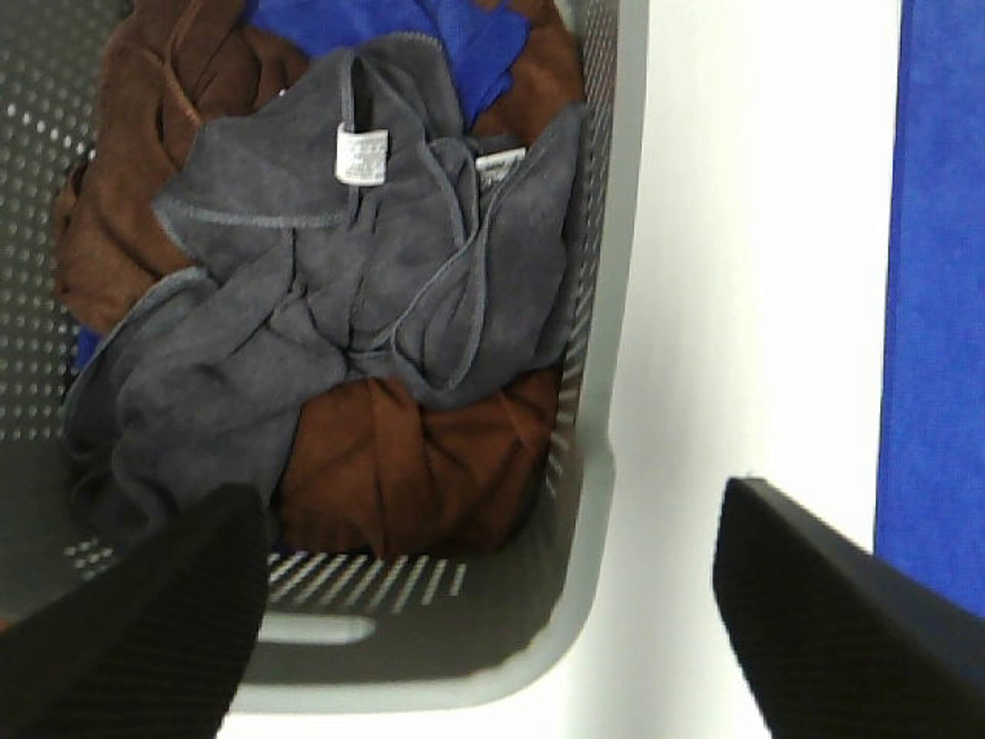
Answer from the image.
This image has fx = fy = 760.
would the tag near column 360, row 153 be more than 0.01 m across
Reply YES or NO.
YES

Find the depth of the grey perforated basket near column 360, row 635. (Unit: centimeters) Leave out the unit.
26.5

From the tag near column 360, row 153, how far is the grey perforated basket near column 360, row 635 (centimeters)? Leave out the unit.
21.5

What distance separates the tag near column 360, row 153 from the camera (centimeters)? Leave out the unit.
36.2

